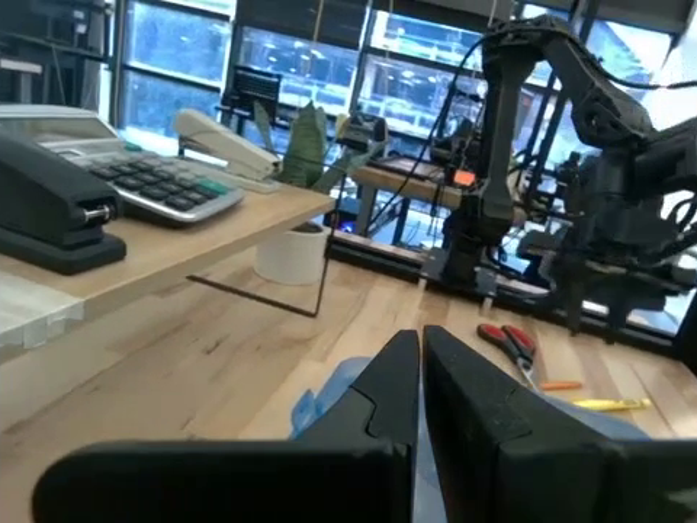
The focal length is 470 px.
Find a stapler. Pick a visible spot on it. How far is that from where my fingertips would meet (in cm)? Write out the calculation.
Where the fingertips would meet: at (418, 348), depth ≈ 11.0 cm
Stapler: at (206, 138), depth ≈ 46.4 cm
Ahead = object depth - fingertip depth = 46.4 - 11.0 = 35.4 cm
Right of the fingertips ≈ -17.6 cm
Down from the fingertips ≈ -14.5 cm
Distance = √(ahead² + right² + down²) = √(35.4² + (-17.6)² + (-14.5)²) = 42.1 cm
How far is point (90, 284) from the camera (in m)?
0.210
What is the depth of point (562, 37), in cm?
61.7
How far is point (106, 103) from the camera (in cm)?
420.6
